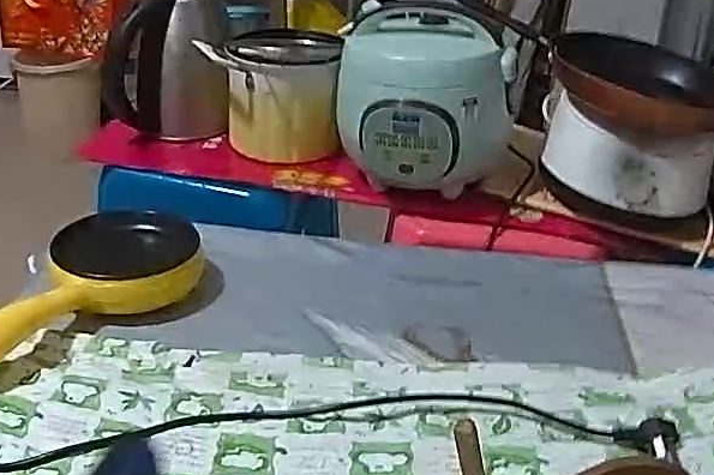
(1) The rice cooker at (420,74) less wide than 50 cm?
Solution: yes
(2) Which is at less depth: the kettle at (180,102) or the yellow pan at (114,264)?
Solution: yellow pan
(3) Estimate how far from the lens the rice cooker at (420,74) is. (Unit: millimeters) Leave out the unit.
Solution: 824
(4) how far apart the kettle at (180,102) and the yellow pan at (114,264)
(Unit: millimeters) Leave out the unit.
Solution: 392
